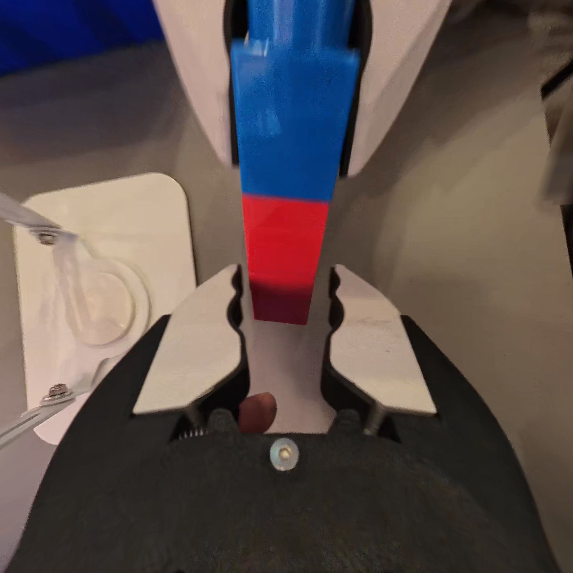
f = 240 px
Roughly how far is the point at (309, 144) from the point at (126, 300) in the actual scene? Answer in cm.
Somewhere around 20.3 cm.
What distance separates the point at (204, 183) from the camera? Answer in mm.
Looks like 212 mm.
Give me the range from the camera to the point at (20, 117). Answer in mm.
Estimated at 232 mm.
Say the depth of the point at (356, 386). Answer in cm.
Its depth is about 6.6 cm.
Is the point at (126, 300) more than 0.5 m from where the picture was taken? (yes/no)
no
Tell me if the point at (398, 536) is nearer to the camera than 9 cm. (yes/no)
yes
